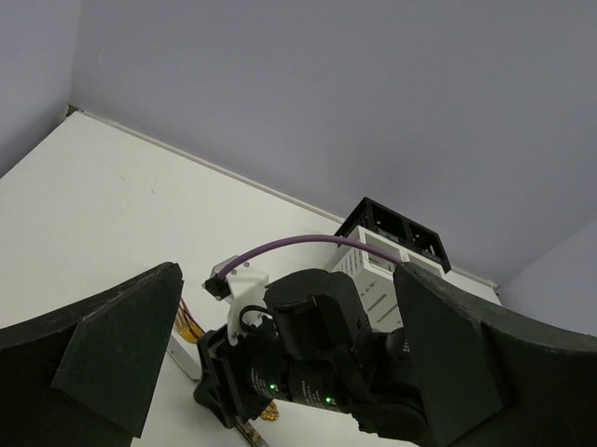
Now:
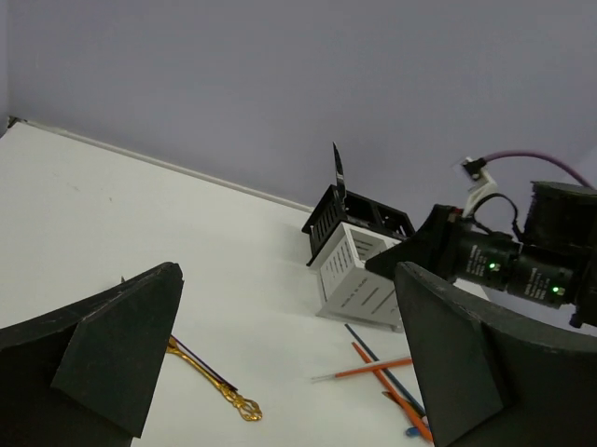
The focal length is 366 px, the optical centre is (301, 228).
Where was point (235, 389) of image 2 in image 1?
hidden
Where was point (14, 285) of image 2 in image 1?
[60, 262]
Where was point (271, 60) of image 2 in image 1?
[318, 70]
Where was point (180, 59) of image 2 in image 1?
[231, 63]
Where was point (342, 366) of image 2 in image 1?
hidden
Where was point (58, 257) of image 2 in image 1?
[100, 241]
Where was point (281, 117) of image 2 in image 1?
[321, 127]
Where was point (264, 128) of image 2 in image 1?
[304, 136]
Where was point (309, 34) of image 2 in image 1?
[357, 49]
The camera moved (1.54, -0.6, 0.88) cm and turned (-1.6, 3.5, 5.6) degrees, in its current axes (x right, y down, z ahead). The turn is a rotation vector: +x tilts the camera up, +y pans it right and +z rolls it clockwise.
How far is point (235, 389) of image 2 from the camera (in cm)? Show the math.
Same point in image 1: hidden, so can't triangulate
Depth ≈ 45.6 cm
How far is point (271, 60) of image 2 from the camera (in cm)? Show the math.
Same point in image 1: (318, 70)
Lens distortion: small
Without the rotation = (318, 70) rotated by (1.6, -3.5, -5.6) degrees = (280, 58)
Parallax in x = 280 − 271 = 9 px, too small to triangulate
Depth ≈ 65.4 cm
